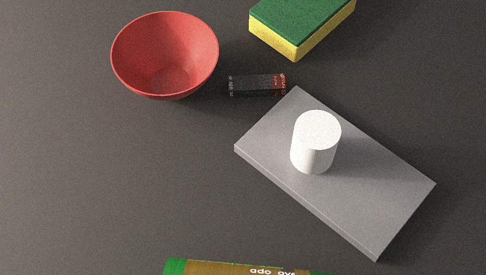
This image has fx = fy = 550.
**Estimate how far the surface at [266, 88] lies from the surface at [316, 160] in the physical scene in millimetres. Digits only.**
107

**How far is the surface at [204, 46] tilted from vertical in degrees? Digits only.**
30

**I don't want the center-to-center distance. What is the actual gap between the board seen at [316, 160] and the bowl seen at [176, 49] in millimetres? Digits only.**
62

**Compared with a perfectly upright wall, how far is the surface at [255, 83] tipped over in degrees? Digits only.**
90

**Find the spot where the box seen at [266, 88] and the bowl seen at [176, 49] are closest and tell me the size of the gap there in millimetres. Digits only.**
22

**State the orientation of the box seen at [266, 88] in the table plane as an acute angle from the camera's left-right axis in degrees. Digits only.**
4

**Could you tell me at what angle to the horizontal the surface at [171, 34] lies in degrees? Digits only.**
57

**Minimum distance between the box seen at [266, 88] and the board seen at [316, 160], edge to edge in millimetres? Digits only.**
5

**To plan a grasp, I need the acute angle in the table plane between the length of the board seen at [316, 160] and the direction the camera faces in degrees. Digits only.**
49

